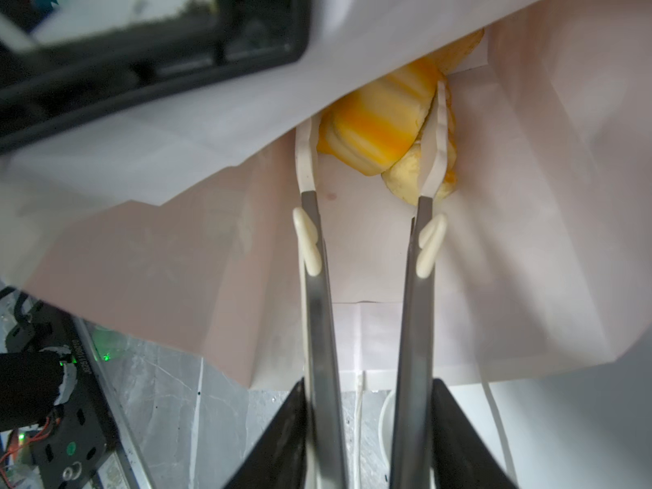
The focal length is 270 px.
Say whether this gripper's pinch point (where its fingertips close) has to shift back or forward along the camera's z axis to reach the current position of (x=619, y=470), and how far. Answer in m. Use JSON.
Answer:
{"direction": "forward", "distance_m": 0.049}

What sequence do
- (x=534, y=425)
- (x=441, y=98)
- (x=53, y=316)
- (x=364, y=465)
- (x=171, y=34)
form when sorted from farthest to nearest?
(x=53, y=316) > (x=364, y=465) > (x=534, y=425) > (x=441, y=98) > (x=171, y=34)

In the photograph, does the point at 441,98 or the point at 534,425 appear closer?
the point at 441,98

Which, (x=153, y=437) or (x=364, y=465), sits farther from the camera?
(x=153, y=437)

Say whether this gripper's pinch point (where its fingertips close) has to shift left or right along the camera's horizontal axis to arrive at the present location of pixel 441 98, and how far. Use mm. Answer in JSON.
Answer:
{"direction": "right", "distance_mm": 46}

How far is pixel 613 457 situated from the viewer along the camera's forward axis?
146 mm

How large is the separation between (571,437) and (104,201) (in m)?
0.264

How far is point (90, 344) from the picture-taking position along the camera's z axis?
0.346m

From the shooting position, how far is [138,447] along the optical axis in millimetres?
288

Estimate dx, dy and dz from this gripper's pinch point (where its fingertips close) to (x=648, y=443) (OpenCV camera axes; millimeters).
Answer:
(181, 67, 46)

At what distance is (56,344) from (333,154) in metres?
0.375

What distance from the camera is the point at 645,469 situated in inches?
5.46

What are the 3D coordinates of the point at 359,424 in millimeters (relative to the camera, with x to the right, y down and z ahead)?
(27, 127, 210)

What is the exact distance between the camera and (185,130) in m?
0.076

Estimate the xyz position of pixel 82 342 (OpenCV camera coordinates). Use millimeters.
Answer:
(-262, 100, 350)

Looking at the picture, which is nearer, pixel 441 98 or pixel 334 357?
pixel 334 357

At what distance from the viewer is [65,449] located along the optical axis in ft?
0.986

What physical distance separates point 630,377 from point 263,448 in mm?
228

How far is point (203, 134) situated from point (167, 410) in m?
0.292

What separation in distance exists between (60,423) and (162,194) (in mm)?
341

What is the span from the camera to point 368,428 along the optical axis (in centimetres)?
21.0

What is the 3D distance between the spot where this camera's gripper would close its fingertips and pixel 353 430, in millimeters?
148

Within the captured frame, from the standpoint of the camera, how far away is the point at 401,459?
0.069 m

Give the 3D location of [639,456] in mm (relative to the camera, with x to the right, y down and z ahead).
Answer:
(189, 121, 141)

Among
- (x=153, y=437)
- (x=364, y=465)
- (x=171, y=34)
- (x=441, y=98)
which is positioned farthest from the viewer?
(x=153, y=437)

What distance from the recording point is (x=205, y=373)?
0.919 ft

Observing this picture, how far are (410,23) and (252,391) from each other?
0.888 ft
